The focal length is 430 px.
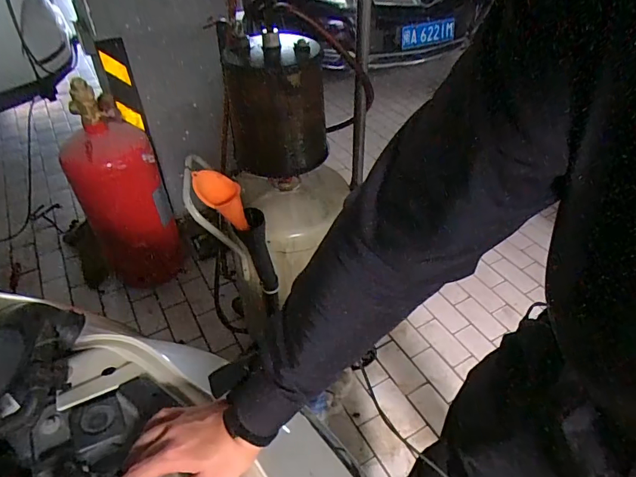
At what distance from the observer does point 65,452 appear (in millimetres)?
534

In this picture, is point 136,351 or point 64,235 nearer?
point 136,351

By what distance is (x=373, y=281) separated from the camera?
33.5 centimetres

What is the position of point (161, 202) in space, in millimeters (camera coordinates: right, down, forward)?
(-611, -141, 1679)

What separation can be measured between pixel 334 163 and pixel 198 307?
47.18 inches

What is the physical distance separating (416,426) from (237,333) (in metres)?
0.724

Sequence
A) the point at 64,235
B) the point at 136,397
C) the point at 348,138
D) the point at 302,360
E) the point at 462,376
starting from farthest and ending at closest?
the point at 348,138 > the point at 64,235 > the point at 462,376 > the point at 136,397 > the point at 302,360

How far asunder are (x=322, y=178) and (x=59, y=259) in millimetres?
1528

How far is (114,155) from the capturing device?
1.475 m

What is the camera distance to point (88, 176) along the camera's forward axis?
5.059ft

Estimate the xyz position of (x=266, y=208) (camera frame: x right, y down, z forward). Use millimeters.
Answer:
(-133, -79, 1122)

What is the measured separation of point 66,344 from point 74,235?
1675mm

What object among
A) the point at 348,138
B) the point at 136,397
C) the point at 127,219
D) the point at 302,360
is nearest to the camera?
the point at 302,360

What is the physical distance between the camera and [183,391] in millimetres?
556

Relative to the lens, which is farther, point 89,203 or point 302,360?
point 89,203

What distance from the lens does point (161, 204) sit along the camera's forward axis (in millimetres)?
1694

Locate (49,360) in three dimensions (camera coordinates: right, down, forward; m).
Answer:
(-0.368, 0.167, 0.590)

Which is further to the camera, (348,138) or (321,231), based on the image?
(348,138)

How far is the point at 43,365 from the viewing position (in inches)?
22.70

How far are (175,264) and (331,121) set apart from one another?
113.2 cm

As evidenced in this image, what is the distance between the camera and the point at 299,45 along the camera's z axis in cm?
96.9

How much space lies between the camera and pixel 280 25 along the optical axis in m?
1.003

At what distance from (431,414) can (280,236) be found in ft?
2.954
